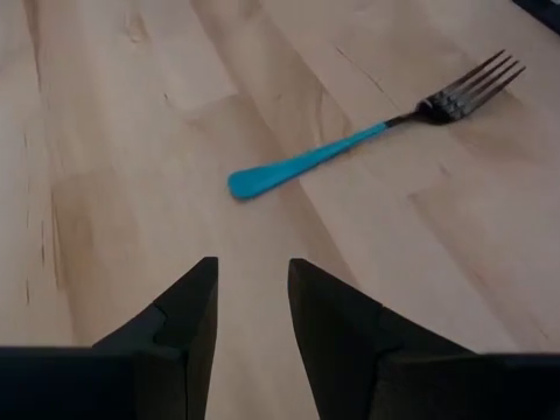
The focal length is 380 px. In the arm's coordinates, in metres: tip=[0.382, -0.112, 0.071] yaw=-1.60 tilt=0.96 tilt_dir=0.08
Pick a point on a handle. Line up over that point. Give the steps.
Handle: pixel (252, 181)
Spot straight below the gripper: (274, 348)
Offset right in the image ≈ -0.006 m
Offset up in the image ≈ 0.089 m
Image right, in the arm's axes = (cos(yaw), sin(yaw)) = (cos(-1.60), sin(-1.60)) = (-0.029, -1.000)
Image up, in the arm's axes = (-sin(yaw), cos(yaw)) = (1.000, -0.029)
Move = offset right × image right + offset up × image up = -0.006 × (-0.029, -1.000) + 0.089 × (1.000, -0.029) = (0.089, 0.003) m
Goal = tip + move = (0.382, -0.112) + (0.089, 0.003) = (0.471, -0.109) m
Distance to move = √(0.089² + 0.003²) = 0.089 m
Lined up before moving (within 0.02 m)? 0.089 ≥ 0.02, so no
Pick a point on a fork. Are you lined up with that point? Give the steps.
Fork: pixel (449, 105)
Spot straight below the gripper: (274, 348)
Offset right in the image ≈ 0.112 m
Offset up in the image ≈ 0.130 m
Image right, in the arm's axes = (cos(yaw), sin(yaw)) = (cos(-1.60), sin(-1.60)) = (-0.029, -1.000)
Image up, in the arm's axes = (-sin(yaw), cos(yaw)) = (1.000, -0.029)
Move = offset right × image right + offset up × image up = 0.112 × (-0.029, -1.000) + 0.130 × (1.000, -0.029) = (0.127, -0.116) m
Goal = tip + move = (0.382, -0.112) + (0.127, -0.116) = (0.509, -0.228) m
Distance to move = √(0.127² + (-0.116)²) = 0.172 m
Lined up (within 0.02 m)? 0.172 ≥ 0.02, so no
